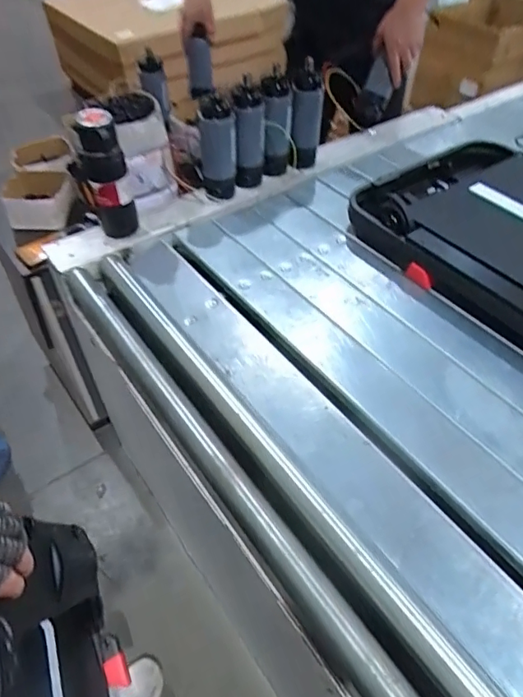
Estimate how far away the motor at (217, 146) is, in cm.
107.8
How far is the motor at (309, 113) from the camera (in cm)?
115.9
